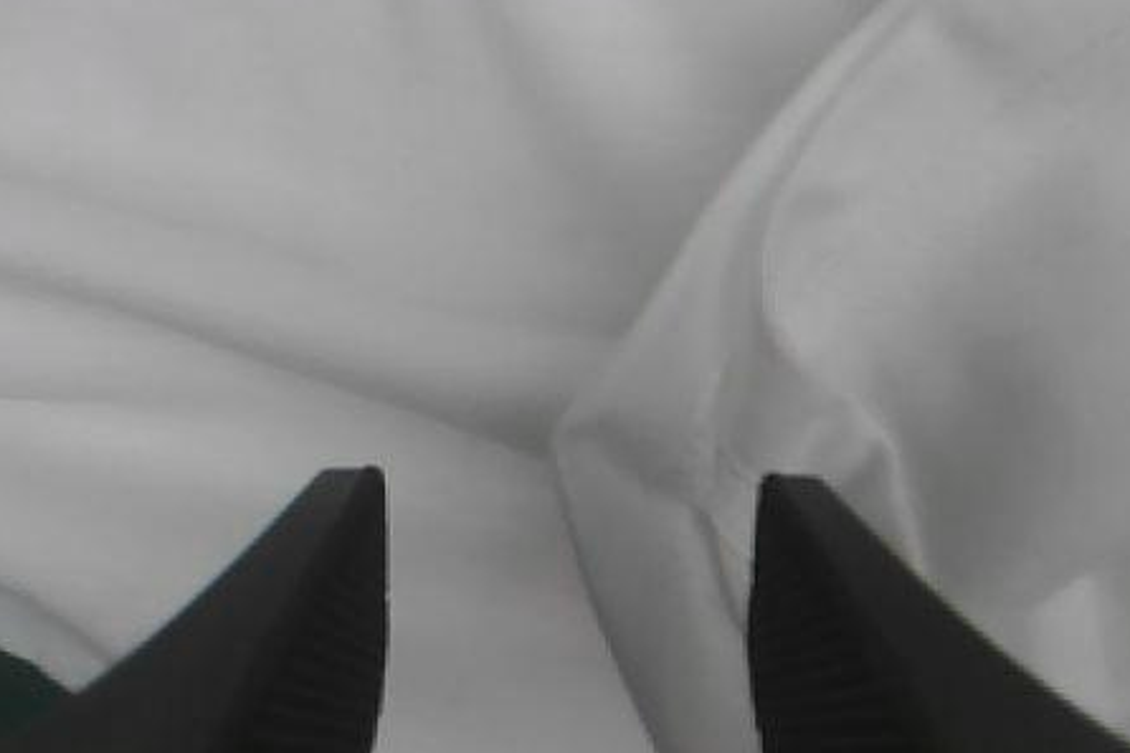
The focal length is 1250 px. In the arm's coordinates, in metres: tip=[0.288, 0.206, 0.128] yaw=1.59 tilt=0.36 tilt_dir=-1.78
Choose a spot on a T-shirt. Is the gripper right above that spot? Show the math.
T-shirt: pixel (383, 64)
Going straight down, the gripper lands at: (669, 415)
Offset right in the image ~ -0.036 m
Offset up in the image ~ 0.042 m
Image right, in the arm's axes = (cos(yaw), sin(yaw)) = (cos(1.59), sin(1.59)) = (-0.019, 1.000)
Image up, in the arm's axes = (-sin(yaw), cos(yaw)) = (-1.000, -0.019)
Move = offset right * image right + offset up * image up = -0.036 * (-0.019, 1.000) + 0.042 * (-1.000, -0.019) = (-0.041, -0.037) m
New position = tip + move = (0.288, 0.206) + (-0.041, -0.037) = (0.247, 0.169) m
Length of the move = sqrt((-0.041)**2 + (-0.037)**2) = 0.055 m
Lined up (within 0.02 m)? 0.055 >= 0.02, so no
